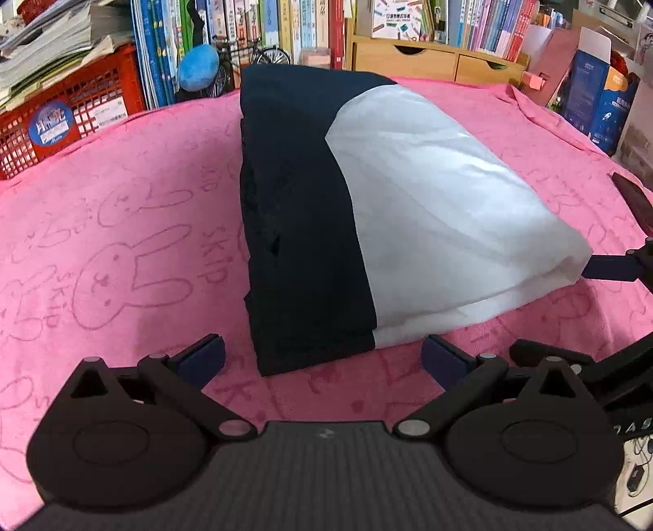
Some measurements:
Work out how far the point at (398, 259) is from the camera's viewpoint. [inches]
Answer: Around 6.3 inches.
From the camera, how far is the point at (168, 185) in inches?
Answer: 9.7 inches.
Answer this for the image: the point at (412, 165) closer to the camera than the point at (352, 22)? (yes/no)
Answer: yes
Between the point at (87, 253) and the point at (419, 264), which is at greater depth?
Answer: The point at (87, 253), it's more distant.
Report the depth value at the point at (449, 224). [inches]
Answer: Roughly 6.6 inches from the viewpoint.
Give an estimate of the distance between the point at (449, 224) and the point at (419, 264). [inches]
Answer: Best guess: 1.3 inches.
